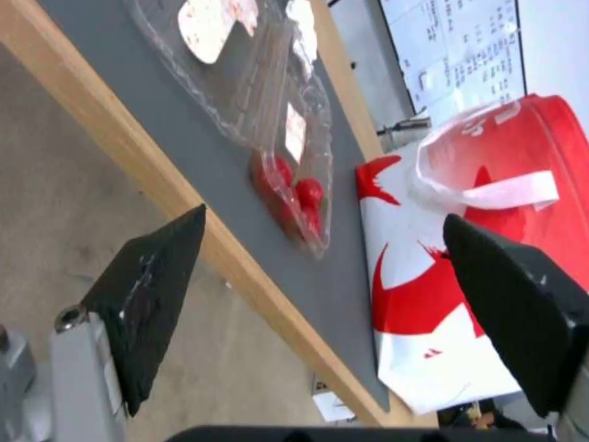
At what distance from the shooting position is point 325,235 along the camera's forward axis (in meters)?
0.291

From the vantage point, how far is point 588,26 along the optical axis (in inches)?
102.12

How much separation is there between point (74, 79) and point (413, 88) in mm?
3899

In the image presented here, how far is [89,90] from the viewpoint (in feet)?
0.517

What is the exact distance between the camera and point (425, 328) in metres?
0.387

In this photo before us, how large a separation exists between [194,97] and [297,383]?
160.2cm

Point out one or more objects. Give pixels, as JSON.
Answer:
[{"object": "clamshell box", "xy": [273, 120]}]

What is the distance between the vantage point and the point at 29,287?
74.1cm

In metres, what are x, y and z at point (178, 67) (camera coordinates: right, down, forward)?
(-0.073, -0.073, 0.199)

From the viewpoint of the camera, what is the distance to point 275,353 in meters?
1.534

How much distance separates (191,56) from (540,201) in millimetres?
365

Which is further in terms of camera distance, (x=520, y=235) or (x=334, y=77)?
(x=334, y=77)

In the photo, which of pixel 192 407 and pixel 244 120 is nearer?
pixel 244 120

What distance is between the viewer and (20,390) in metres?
0.070

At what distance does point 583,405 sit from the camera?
6.8 centimetres

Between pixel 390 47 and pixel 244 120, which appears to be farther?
pixel 390 47

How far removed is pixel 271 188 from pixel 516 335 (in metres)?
0.180

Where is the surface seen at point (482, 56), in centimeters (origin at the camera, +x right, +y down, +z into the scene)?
(180.9, -118.0, 295.1)
